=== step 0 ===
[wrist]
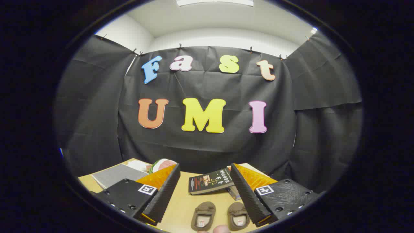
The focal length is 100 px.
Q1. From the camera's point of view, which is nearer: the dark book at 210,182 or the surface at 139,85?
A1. The dark book at 210,182 is nearer.

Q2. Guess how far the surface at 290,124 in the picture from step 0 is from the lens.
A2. Close to 775 millimetres.

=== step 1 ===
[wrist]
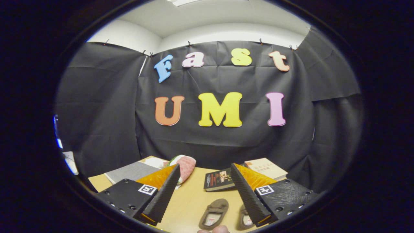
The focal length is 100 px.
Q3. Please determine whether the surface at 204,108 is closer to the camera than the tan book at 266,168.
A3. no

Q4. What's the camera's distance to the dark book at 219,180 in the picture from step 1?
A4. Depth: 474 millimetres.

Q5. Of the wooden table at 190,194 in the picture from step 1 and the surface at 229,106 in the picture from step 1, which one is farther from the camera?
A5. The surface at 229,106 in the picture from step 1, by depth.

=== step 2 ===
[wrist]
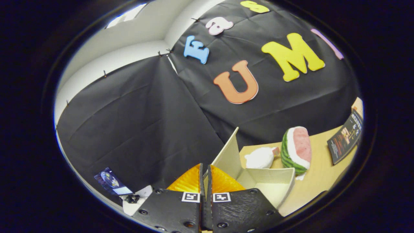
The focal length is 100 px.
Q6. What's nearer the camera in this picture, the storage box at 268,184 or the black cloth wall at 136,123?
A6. the storage box

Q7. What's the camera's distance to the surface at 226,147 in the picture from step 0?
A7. Roughly 808 millimetres from the viewpoint.

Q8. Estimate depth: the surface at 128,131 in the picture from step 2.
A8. The surface at 128,131 in the picture from step 2 sits about 695 millimetres away.

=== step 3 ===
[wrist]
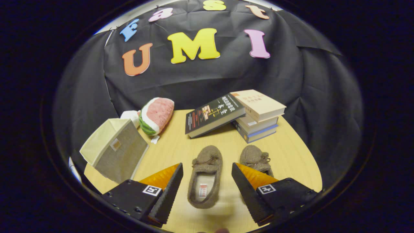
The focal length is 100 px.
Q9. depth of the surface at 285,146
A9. 316 millimetres.

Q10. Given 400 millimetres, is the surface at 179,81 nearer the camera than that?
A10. no

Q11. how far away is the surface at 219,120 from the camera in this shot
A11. It's about 407 millimetres away.

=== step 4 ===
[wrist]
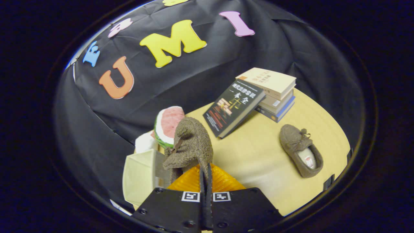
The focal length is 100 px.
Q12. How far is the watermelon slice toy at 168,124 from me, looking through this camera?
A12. The depth is 435 millimetres.

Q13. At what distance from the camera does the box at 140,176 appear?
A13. Estimated at 313 millimetres.

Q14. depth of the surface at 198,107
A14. I'd estimate 762 millimetres.

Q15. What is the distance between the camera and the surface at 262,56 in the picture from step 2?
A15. 497 millimetres or so.

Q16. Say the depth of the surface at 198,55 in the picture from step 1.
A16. I'd estimate 888 millimetres.

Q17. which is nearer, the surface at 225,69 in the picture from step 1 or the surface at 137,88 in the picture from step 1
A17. The surface at 225,69 in the picture from step 1 is nearer.

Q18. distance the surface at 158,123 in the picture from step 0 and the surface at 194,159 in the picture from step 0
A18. I'd say 485 millimetres.

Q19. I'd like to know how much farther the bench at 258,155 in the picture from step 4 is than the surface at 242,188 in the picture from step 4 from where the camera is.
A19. Approximately 233 millimetres.

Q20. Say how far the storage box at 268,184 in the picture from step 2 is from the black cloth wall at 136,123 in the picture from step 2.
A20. Roughly 1049 millimetres.

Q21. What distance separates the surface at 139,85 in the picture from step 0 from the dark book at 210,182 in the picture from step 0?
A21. Best guess: 1231 millimetres.

